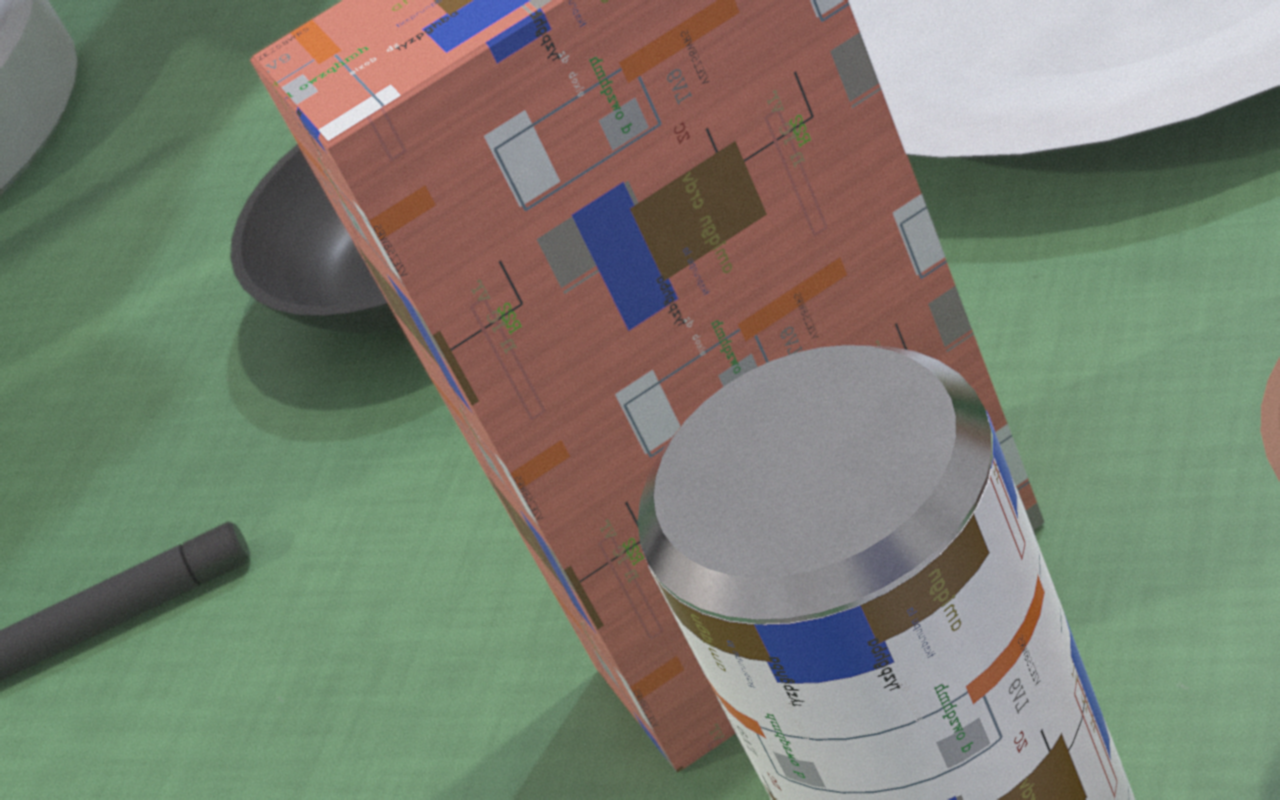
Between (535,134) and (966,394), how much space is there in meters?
0.097

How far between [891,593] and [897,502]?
0.013 meters

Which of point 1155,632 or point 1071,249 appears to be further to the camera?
point 1071,249

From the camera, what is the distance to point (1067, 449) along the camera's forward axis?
54.6 centimetres

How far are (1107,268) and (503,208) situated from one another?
7.57 inches

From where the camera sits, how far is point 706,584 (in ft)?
1.191

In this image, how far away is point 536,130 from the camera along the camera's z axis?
1.417ft

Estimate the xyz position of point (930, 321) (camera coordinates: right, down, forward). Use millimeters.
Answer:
(55, -15, 492)

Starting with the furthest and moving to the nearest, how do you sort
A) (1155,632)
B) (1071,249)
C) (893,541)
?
(1071,249), (1155,632), (893,541)

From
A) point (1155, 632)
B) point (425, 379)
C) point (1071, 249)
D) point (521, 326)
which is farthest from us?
point (425, 379)

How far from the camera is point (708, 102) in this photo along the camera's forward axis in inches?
17.51

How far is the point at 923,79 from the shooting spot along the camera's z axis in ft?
2.108

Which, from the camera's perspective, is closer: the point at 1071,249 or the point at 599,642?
the point at 599,642

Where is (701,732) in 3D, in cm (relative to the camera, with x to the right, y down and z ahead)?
(1.2, 6.6, 51.7)

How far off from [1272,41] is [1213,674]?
175 millimetres

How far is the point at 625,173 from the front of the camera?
44.4 centimetres

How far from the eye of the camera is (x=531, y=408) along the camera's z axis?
1.507 ft

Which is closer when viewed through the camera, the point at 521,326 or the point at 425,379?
the point at 521,326

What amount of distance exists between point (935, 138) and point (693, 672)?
0.524 ft

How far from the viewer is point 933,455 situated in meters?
0.363

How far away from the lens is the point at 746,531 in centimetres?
36.5

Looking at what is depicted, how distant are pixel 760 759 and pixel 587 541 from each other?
0.096 metres

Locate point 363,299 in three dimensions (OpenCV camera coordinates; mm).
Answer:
(-70, -26, 667)
